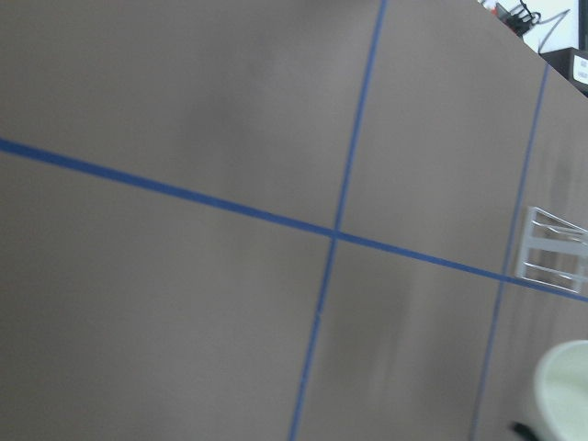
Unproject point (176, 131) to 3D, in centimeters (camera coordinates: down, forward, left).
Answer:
(-9.0, 42.2, 11.6)

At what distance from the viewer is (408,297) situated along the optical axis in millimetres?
628

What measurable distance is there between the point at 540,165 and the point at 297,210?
1.786ft

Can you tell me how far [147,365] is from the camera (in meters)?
0.427

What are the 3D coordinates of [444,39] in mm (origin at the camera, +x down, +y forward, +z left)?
(-267, 619, -217)

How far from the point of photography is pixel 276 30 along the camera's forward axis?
1.542ft

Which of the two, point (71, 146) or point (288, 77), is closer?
point (71, 146)

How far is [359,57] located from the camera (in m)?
0.537

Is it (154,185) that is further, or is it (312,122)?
(312,122)

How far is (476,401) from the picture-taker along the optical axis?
74.6 centimetres

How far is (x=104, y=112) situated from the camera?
385 mm

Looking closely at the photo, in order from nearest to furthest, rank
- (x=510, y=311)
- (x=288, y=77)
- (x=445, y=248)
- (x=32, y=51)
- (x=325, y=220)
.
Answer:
(x=32, y=51) < (x=288, y=77) < (x=325, y=220) < (x=445, y=248) < (x=510, y=311)

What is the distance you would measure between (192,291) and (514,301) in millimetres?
620

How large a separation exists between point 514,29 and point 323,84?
519mm

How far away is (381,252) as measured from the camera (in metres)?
0.590

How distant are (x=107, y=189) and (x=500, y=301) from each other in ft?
2.212

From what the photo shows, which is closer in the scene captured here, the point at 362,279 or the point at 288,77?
the point at 288,77

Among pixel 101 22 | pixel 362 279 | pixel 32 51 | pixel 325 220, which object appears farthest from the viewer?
pixel 362 279

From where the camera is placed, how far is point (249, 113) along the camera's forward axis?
1.517 feet

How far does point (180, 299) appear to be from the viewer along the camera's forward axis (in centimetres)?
43.9

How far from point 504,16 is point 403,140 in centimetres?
43.6

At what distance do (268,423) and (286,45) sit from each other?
44.1 centimetres

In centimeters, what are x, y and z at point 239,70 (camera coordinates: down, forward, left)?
(-16.1, 45.1, 5.8)
